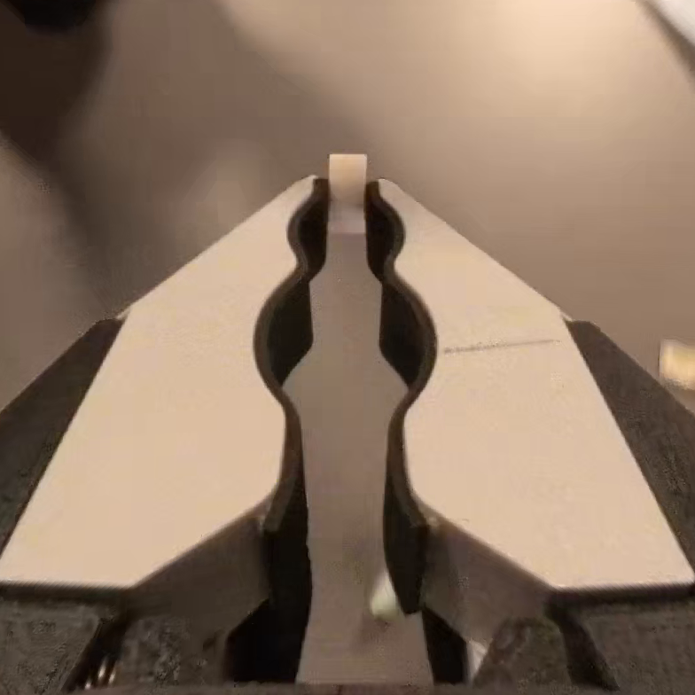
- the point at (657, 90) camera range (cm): 23.3
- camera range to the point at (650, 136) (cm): 22.9
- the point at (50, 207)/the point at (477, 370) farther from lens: point at (50, 207)
